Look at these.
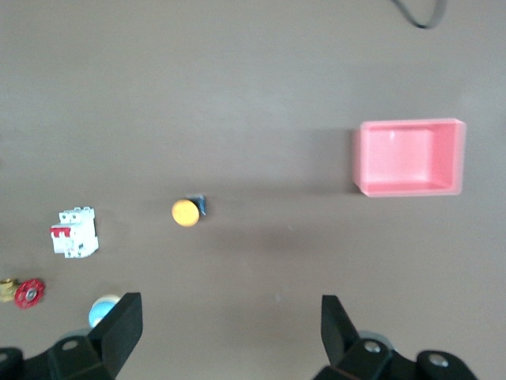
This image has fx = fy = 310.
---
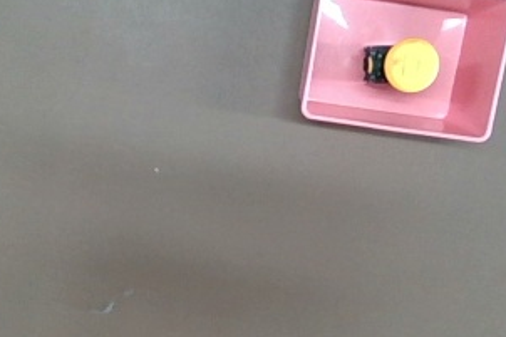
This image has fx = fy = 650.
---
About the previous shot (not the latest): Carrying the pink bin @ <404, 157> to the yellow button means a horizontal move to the left in the frame.
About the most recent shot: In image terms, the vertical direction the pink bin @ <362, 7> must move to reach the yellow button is down.
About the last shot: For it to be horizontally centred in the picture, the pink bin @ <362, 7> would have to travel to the left.
